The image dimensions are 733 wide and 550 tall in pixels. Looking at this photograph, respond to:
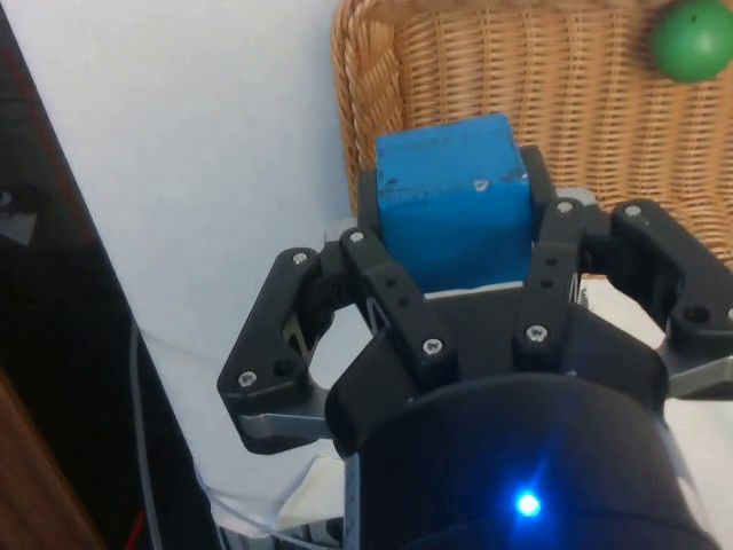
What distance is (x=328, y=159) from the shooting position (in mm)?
486

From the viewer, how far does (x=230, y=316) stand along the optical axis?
23.45 inches

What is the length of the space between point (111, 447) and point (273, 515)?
0.387 metres

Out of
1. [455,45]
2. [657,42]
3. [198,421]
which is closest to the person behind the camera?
[657,42]

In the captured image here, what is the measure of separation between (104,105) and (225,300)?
180 mm

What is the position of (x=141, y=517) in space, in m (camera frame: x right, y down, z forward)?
(-0.341, 0.345, 1.054)

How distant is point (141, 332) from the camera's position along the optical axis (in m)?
0.622

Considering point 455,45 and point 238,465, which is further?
point 238,465

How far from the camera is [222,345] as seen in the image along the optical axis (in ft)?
2.032

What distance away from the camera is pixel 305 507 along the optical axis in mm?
740

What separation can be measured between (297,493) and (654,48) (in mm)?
540

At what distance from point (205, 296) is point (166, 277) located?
1.36 inches

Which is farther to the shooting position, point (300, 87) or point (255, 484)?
point (255, 484)

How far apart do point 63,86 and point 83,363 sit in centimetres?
65.3

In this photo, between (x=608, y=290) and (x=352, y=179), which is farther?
(x=608, y=290)

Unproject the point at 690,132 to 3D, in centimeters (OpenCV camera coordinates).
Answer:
(19.6, -9.5, 42.8)

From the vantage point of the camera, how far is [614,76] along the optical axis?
0.412 m

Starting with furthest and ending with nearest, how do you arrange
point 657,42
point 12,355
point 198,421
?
point 12,355 > point 198,421 > point 657,42

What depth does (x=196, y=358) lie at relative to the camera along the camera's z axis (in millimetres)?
634

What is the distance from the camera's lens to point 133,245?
0.559 metres

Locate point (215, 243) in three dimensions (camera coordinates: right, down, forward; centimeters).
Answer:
(-12.0, -3.5, 54.7)

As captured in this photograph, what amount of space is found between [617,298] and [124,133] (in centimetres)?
37.8

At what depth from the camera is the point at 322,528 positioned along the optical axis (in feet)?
2.606
